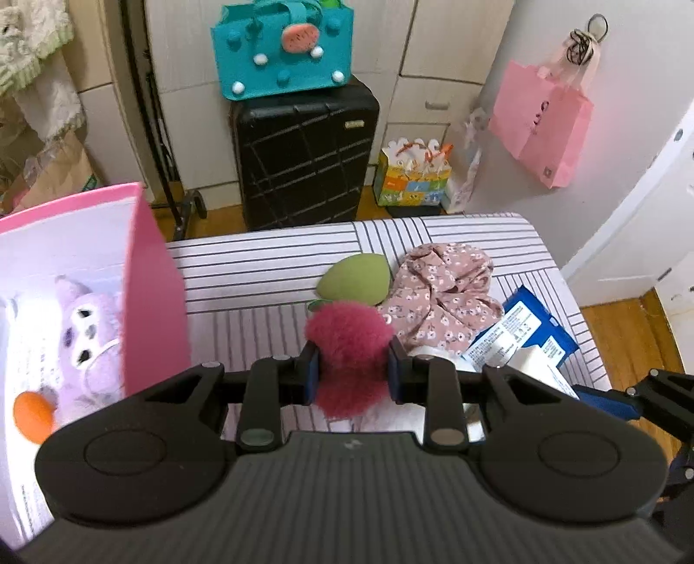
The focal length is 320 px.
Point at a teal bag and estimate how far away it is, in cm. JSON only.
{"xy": [271, 46], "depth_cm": 52.8}
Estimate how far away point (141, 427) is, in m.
0.055
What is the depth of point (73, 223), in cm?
14.5
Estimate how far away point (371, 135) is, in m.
0.761
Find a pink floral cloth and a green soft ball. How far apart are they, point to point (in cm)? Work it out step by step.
Pink floral cloth: pixel (437, 304), depth ~ 23.5 cm
Green soft ball: pixel (360, 277), depth ~ 22.8 cm
Difference across the image ~ 6.2 cm
Depth difference = 23.5 - 22.8 = 0.7 cm
Distance = sqrt(difference across the image**2 + depth difference**2) = sqrt(6.2**2 + 0.7**2) = 6.2 cm
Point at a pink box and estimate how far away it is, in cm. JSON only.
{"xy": [102, 239], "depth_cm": 16.5}
